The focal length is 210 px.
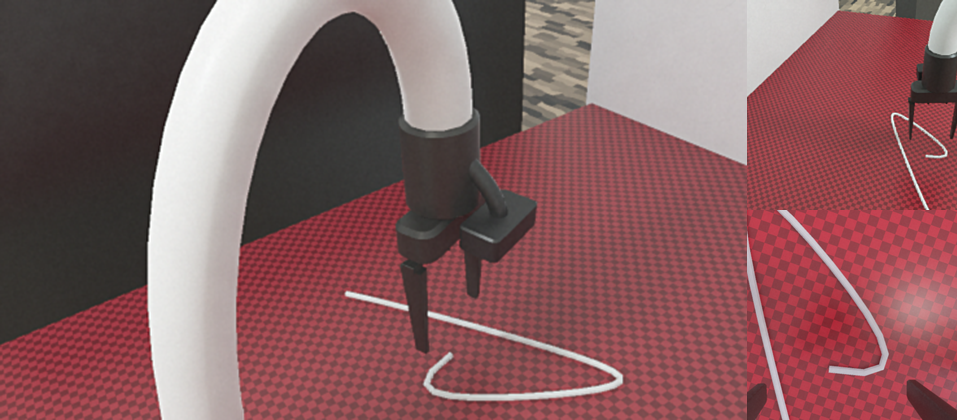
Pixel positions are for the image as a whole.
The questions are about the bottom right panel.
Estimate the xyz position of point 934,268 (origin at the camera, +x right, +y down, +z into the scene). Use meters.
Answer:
(0.068, -0.039, 0.180)

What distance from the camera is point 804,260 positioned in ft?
0.56

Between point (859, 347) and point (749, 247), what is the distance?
0.12 metres

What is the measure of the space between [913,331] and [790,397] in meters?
0.12

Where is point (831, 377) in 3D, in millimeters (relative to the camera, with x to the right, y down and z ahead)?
(-18, 54, 179)

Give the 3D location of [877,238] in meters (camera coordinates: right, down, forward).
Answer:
(0.021, -0.063, 0.175)

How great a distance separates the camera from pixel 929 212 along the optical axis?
177 millimetres

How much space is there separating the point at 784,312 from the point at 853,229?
90 millimetres

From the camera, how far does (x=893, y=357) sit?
182mm

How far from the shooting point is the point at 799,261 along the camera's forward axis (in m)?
0.17

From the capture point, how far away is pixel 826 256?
0.17 metres

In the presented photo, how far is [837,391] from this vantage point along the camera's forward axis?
180 millimetres

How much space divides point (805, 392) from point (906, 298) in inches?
4.67

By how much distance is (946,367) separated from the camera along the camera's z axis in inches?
7.34

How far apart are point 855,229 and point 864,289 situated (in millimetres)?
49

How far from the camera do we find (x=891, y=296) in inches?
7.04

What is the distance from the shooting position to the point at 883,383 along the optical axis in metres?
0.18
